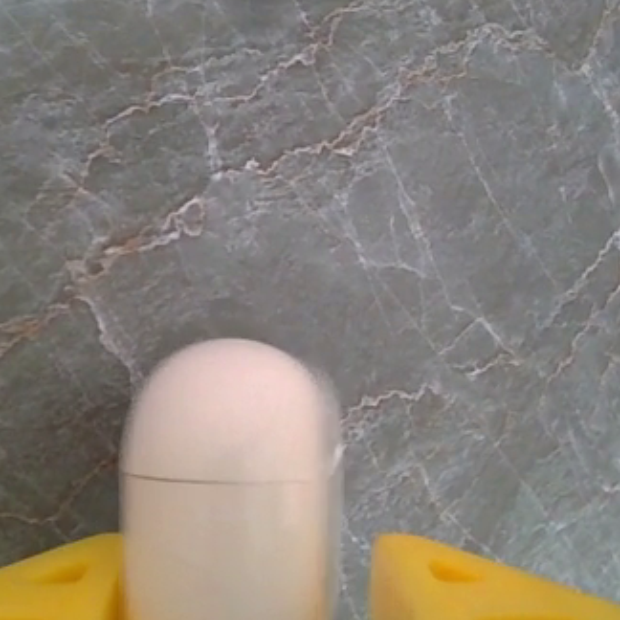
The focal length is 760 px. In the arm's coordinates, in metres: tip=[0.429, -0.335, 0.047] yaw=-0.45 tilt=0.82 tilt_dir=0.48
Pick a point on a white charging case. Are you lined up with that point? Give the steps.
White charging case: pixel (228, 542)
Going straight down, the gripper lands at: (256, 571)
Gap right in the image ~ -0.009 m
Gap up in the image ~ 0.005 m
Image right, in the arm's axes = (cos(yaw), sin(yaw)) = (cos(-0.45), sin(-0.45)) = (0.900, -0.435)
Image up, in the arm's axes = (-sin(yaw), cos(yaw)) = (0.435, 0.900)
Move = gap right * image right + gap up * image up = -0.009 * (0.900, -0.435) + 0.005 * (0.435, 0.900) = (-0.006, 0.008) m
Target = tip + move = (0.429, -0.335) + (-0.006, 0.008) = (0.423, -0.327) m
Length of the move = sqrt((-0.006)**2 + 0.008**2) = 0.010 m
Lined up (within 0.02 m)? 0.010 < 0.02, so yes
